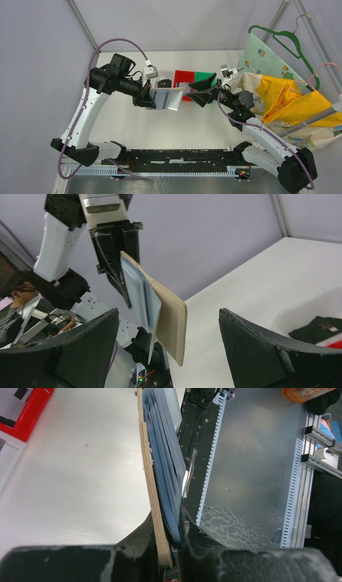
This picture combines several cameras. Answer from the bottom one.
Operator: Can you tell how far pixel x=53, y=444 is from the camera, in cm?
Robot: 38.6 cm
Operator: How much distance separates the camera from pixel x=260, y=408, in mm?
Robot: 625 mm
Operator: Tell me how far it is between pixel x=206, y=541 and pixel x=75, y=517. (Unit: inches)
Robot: 15.2 in
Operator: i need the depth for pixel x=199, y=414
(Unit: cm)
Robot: 52.7 cm
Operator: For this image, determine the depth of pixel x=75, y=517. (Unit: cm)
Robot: 39.7 cm
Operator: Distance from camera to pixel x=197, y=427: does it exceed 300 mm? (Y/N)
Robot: Y
